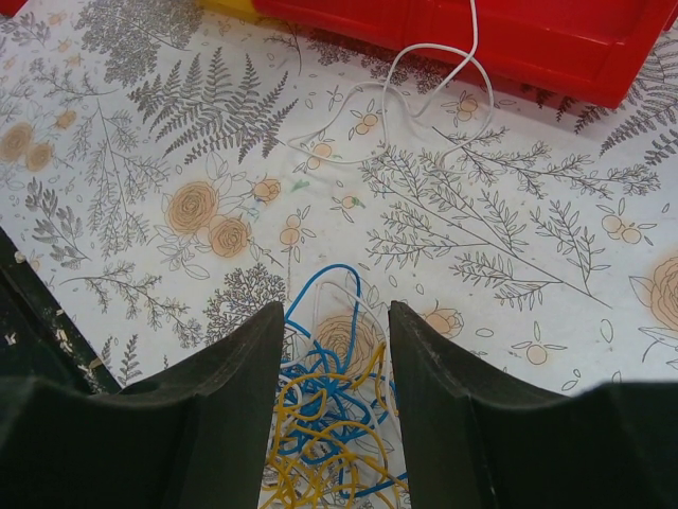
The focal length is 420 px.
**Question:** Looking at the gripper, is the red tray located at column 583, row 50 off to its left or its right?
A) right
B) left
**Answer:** A)

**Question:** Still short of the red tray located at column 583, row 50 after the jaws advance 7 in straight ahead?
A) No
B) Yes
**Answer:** A)

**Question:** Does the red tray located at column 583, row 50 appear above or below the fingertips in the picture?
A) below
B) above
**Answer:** B)

